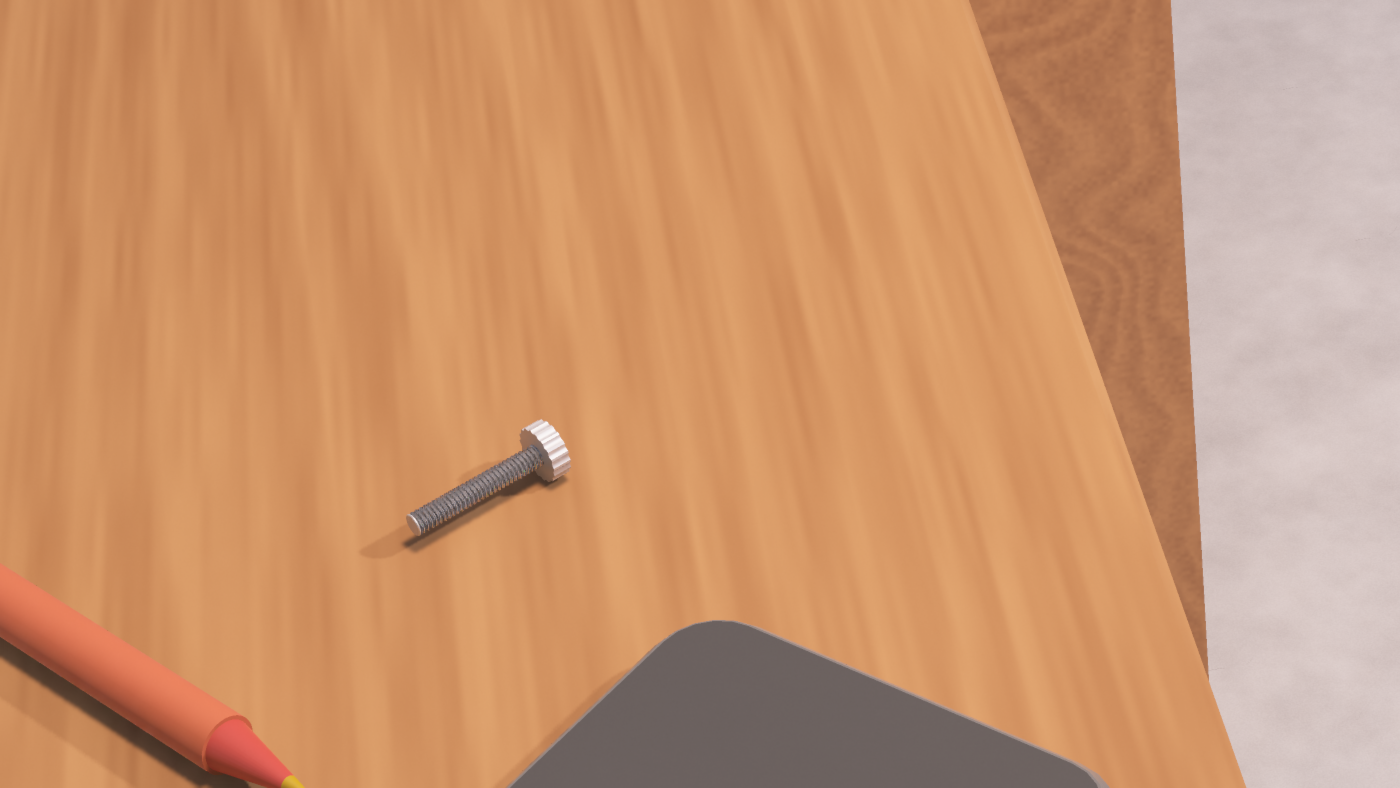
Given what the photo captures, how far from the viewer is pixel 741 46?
640 mm

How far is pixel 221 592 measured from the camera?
0.534 metres

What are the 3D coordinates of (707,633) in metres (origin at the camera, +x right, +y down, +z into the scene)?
(0.001, 0.035, 0.499)

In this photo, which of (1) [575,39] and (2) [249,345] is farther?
(1) [575,39]

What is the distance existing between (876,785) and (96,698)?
0.123m

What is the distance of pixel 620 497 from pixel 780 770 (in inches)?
3.07

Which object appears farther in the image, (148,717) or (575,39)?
(575,39)

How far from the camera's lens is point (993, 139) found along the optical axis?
0.605 meters

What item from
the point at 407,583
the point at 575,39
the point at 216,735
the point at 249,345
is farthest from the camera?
the point at 575,39

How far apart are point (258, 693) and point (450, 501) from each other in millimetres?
44

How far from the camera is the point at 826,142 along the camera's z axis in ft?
2.005

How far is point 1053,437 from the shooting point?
53.7 cm

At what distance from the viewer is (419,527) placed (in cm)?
53.2

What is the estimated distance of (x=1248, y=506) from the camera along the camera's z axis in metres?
1.639

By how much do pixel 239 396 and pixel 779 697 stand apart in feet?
0.433

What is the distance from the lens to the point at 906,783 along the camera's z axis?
1.539 feet

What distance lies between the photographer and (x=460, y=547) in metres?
0.535

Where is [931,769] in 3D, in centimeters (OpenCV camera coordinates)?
(3.2, 5.2, 47.1)

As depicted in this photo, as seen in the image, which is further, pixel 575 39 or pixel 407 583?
pixel 575 39

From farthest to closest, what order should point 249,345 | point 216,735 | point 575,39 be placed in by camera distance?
point 575,39 → point 249,345 → point 216,735

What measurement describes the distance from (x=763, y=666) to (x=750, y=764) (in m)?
0.020

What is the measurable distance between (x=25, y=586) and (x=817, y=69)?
0.610 feet

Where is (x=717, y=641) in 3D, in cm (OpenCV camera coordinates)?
(0.3, 3.6, 49.7)
